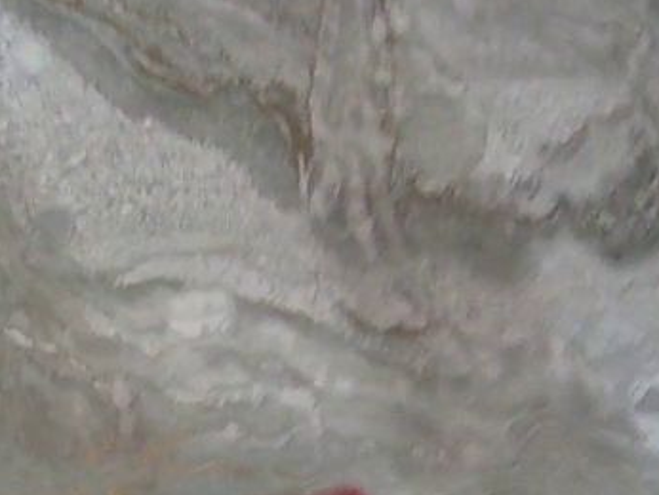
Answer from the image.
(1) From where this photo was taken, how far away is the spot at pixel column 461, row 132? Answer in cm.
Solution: 33.9
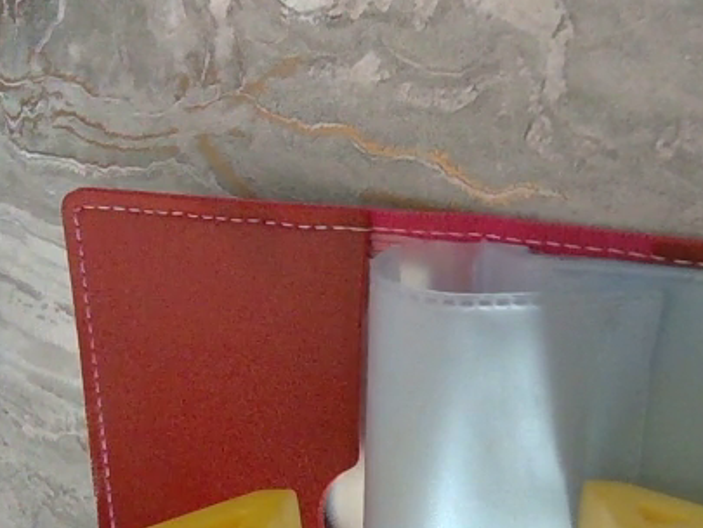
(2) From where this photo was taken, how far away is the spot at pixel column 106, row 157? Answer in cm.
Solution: 15.5
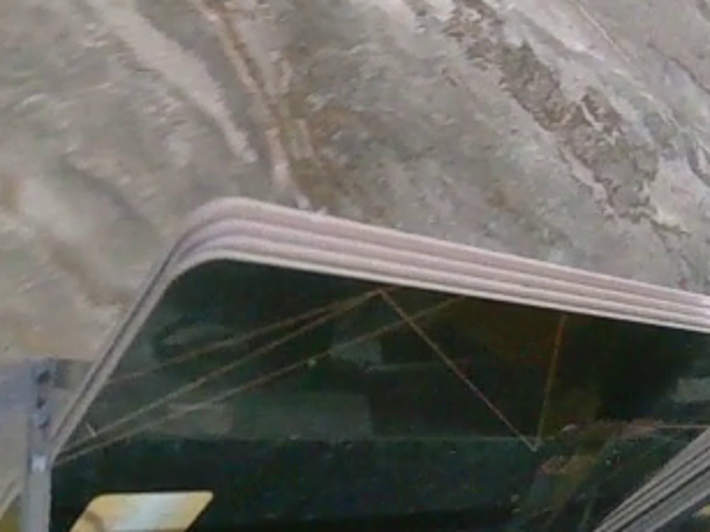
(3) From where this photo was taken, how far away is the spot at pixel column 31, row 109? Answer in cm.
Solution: 17.2
